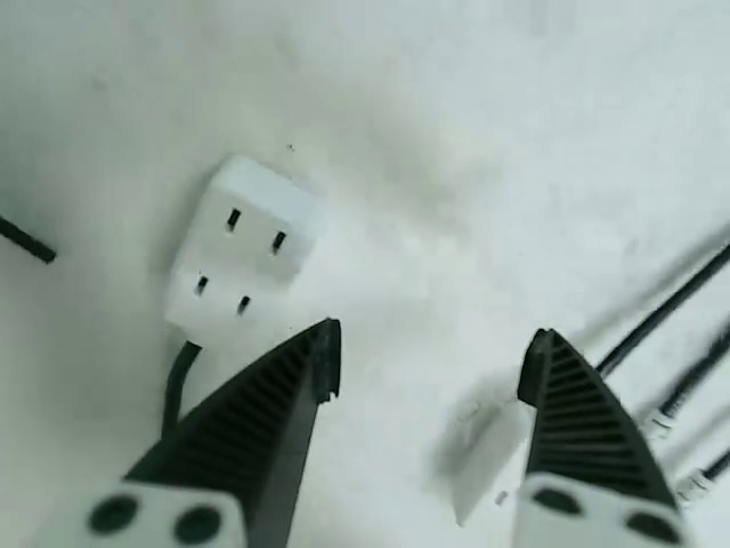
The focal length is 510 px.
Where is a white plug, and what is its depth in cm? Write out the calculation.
Location: (254, 228)
Opposite edges: (187, 234), (289, 282)
Size in pixels = √((289 - 187)² + (282 - 234)²) = 113 px
Physical size ≈ 3.1 cm
Depth = focal length × physical size / size in pixels = 510 × 3.1 / 113 = 14.0 cm
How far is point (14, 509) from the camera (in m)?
0.213
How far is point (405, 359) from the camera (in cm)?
17.4
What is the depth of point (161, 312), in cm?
16.4
